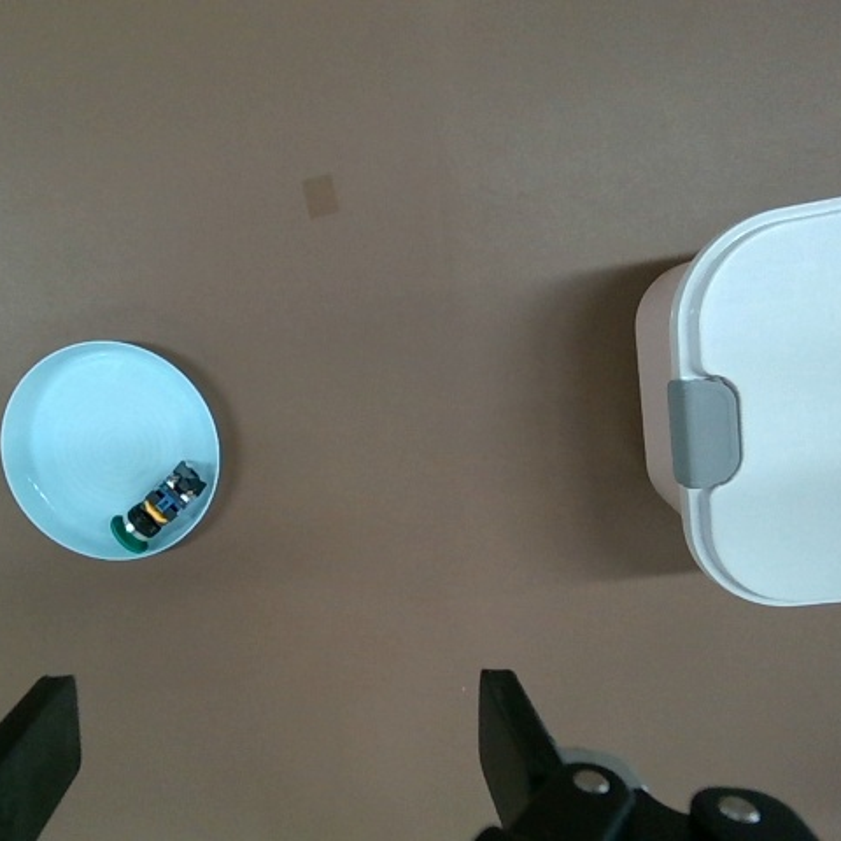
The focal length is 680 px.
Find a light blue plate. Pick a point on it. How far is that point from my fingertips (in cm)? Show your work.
Where the fingertips would meet: pixel (283, 684), depth ≈ 16.4 cm
Light blue plate: pixel (100, 421), depth ≈ 57.1 cm
Ahead = object depth − fingertip depth = 57.1 − 16.4 = 40.7 cm
Right of the fingertips ≈ -17.9 cm
Down from the fingertips ≈ -6.8 cm
Total distance = √(ahead² + right² + down²) = √(40.7² + (-17.9)² + (-6.8)²) = 45.0 cm
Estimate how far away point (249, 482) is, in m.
0.573
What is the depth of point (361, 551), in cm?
57.7
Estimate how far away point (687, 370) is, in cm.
39.2
